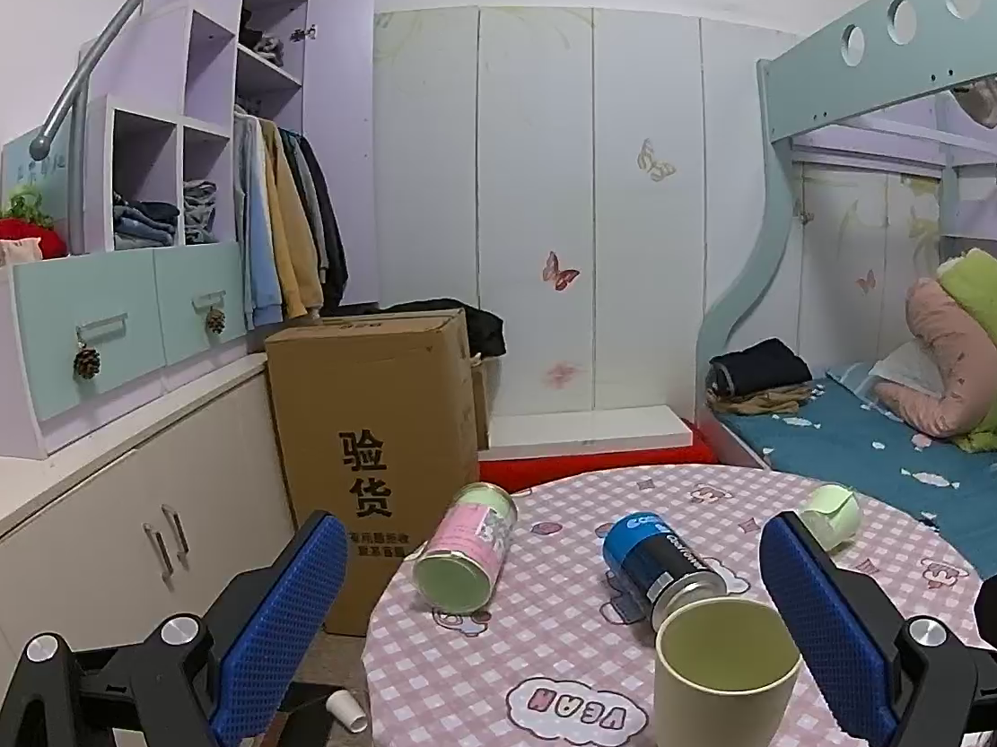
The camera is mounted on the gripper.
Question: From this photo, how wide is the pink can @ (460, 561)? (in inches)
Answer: About 2.6 inches

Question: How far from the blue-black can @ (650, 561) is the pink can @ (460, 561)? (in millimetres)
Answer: About 152 millimetres

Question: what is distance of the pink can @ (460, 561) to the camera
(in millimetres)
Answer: About 423 millimetres

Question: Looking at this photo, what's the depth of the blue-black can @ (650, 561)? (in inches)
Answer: About 16.1 inches

